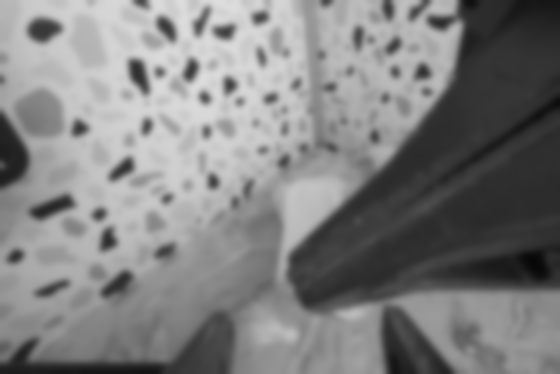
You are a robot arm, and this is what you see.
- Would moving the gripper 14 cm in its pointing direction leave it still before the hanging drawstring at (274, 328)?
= yes
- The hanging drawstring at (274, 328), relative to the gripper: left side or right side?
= left
